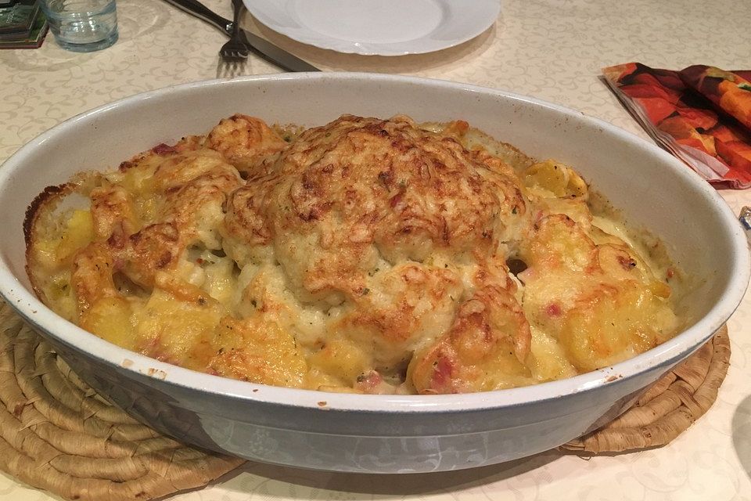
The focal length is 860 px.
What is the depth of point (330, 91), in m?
0.492
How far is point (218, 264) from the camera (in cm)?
40.7
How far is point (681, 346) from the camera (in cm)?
33.6
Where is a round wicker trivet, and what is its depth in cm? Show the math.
Location: (664, 404)
Edge pixels: (584, 454), (728, 357)
Apparent size = √((728 − 584)² + (454 − 357)²) = 174 px
Real size ≈ 8.0 cm
Distance from the camera = focal length × real size ÷ apparent size = 860 × 8.0 ÷ 174 = 39.5 cm
